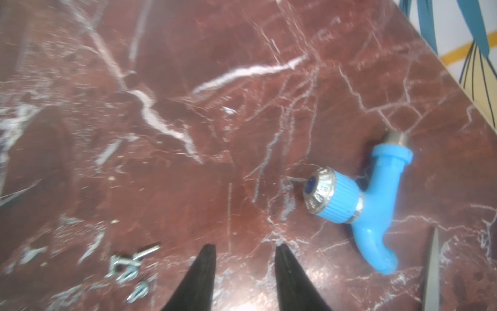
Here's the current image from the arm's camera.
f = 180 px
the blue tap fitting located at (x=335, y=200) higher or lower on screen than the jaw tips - Higher.
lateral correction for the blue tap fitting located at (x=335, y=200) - Right.
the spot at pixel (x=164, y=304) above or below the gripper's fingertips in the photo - Below.
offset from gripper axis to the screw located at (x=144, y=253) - 9.4 centimetres left and 6.2 centimetres down.
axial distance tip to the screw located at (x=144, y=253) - 4.3 centimetres.
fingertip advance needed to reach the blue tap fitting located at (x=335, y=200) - 4.0 centimetres.
